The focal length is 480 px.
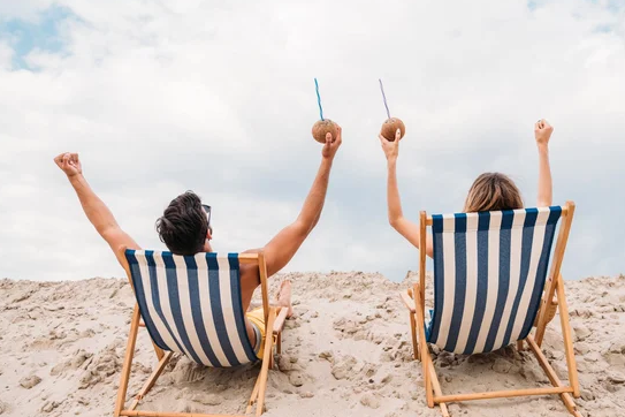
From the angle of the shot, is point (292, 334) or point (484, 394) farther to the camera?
point (292, 334)

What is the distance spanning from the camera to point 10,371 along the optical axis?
14.7 ft

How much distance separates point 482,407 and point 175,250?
2.28 m

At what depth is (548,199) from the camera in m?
3.52

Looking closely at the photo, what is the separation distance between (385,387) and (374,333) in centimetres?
103

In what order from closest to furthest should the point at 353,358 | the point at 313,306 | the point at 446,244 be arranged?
the point at 446,244 → the point at 353,358 → the point at 313,306

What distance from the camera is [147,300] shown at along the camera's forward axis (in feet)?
10.8

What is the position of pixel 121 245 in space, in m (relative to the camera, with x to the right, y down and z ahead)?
(-1.30, 0.26, 3.31)

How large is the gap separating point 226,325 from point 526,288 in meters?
1.98

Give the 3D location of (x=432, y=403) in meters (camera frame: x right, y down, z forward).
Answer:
(0.77, 1.26, 3.07)

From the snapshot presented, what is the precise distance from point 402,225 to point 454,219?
47cm

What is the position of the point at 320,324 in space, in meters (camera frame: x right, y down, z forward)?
(0.08, 1.16, 4.79)

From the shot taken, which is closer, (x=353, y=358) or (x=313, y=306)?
(x=353, y=358)

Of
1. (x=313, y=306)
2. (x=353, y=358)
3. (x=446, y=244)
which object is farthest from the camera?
(x=313, y=306)

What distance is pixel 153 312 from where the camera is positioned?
3.29 meters

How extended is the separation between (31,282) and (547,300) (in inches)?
303

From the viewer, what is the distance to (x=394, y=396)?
3278 mm

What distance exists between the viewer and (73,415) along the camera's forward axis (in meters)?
3.51

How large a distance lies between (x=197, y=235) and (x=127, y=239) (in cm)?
67

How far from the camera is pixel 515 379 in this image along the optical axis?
3.41 m

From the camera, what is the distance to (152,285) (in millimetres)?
3231

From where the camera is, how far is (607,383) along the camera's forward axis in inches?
131

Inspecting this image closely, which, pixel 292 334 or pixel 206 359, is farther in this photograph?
pixel 292 334
